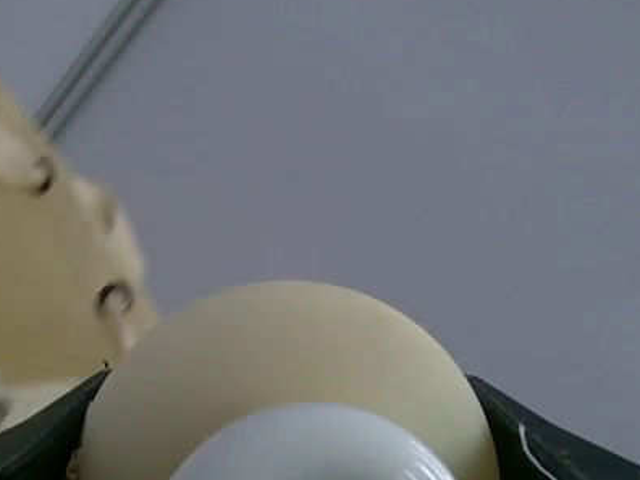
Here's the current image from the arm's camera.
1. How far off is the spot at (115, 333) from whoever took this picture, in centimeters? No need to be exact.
Roughly 44 cm.
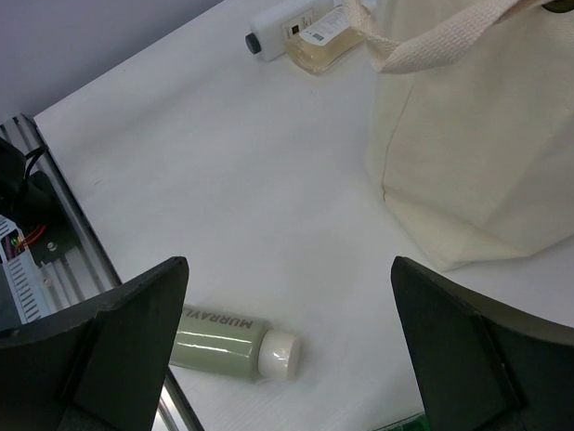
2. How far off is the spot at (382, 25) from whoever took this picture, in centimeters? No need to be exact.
Roughly 29 cm.
